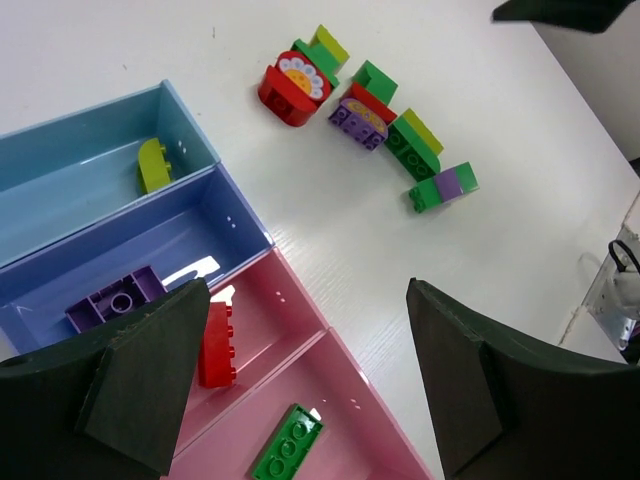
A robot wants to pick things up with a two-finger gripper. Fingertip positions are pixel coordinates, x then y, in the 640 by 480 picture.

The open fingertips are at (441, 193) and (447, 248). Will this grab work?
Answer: No

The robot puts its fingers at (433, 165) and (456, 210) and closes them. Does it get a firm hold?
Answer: Yes

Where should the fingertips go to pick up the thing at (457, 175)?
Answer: [[431, 167], [450, 212]]

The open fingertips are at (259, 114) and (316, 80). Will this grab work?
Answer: No

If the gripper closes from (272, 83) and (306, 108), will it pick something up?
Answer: No

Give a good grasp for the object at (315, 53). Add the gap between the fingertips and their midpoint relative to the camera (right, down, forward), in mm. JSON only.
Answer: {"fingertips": [[263, 66], [322, 117]], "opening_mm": 81, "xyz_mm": [-33, -158, 418]}

